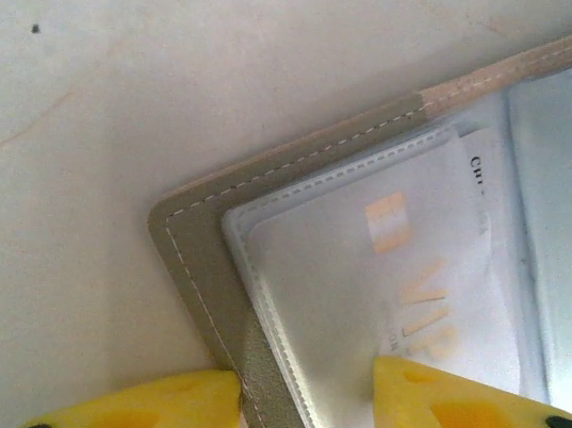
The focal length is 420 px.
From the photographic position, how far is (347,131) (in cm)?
8.0

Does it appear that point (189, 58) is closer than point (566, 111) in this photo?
Yes

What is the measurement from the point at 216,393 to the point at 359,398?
0.031m

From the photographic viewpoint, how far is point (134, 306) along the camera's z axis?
73 millimetres

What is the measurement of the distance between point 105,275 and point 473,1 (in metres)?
0.088

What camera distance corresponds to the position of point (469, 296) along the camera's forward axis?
0.092 m

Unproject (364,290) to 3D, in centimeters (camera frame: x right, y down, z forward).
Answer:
(1.5, 1.5, 8.1)

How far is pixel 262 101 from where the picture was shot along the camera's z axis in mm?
73

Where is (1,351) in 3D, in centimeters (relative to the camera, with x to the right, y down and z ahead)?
(-4.6, 2.2, 6.7)

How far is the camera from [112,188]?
0.068 meters

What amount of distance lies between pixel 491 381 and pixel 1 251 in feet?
0.352

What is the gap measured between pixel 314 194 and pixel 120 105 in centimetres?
3.6

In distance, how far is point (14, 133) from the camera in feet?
0.201

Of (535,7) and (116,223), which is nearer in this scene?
(116,223)

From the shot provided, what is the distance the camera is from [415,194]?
3.23 inches

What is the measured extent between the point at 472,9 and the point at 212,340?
0.274 ft

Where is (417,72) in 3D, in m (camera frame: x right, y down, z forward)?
(0.026, -0.028, 0.083)

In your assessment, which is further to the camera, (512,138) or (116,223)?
(512,138)

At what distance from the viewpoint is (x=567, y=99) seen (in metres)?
0.094

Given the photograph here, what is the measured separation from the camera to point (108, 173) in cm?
6.7

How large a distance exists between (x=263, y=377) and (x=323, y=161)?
43 millimetres
